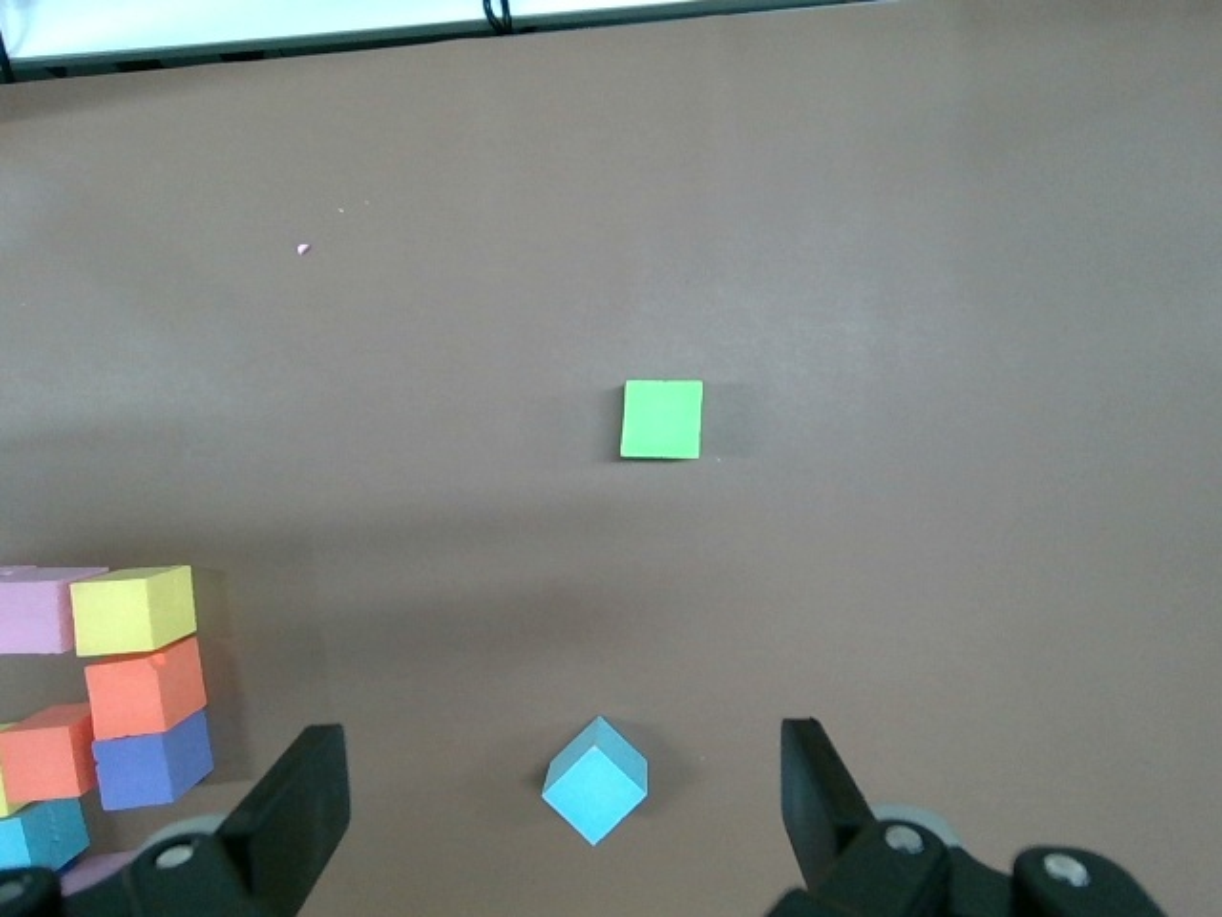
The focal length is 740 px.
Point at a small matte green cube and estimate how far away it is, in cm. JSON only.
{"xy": [659, 405], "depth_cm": 56.0}
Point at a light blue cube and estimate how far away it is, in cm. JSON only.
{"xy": [596, 784], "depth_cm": 58.1}
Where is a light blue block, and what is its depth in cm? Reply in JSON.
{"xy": [44, 835], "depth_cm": 61.9}
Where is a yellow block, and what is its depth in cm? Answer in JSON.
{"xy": [125, 610], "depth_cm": 57.8}
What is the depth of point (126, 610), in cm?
57.8
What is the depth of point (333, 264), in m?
0.622
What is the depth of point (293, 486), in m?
0.634
